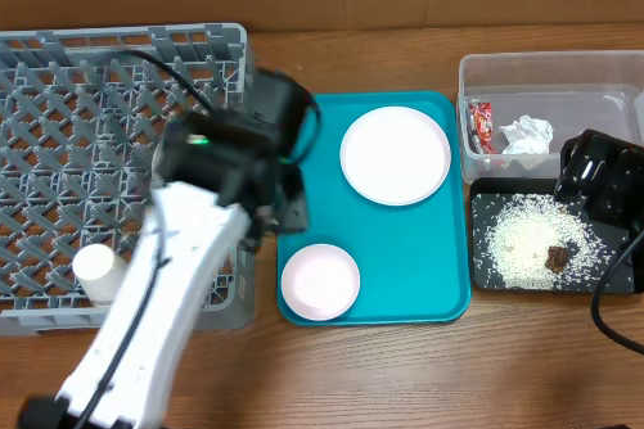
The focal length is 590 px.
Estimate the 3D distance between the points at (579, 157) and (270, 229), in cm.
31.4
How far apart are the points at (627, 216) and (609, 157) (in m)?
0.052
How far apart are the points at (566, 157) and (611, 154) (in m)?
0.085
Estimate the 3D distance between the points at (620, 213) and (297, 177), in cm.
32.2
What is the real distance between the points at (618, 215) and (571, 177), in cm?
5.1
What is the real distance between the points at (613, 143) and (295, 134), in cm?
27.9
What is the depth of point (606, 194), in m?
0.497
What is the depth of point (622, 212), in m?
0.501
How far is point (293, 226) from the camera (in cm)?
62.7
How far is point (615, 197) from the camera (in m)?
0.498
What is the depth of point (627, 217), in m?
0.493
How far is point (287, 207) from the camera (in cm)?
63.0
